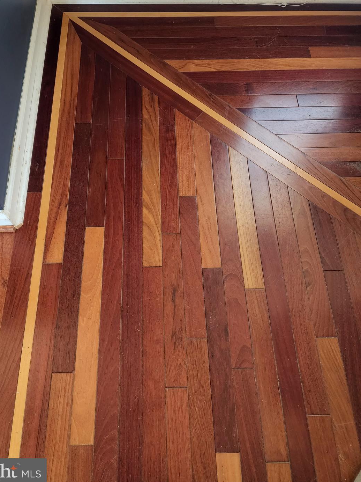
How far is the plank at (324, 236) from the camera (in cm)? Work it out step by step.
Opposite edges: (318, 207), (331, 271)
Actual span ≈ 19.8 cm
Apparent span = √((331 - 318)² + (271 - 207)²) = 65 px
Focal length ≈ 360 px
Depth = focal length · actual span / apparent span = 360 · 19.8 / 65 = 109.7 cm
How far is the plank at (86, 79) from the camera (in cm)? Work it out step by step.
Opposite edges: (87, 47), (82, 123)
Actual span ≈ 28.1 cm
Apparent span = √((87 - 82)² + (123 - 47)²) = 76 px
Depth = focal length · actual span / apparent span = 360 · 28.1 / 76 = 133.1 cm
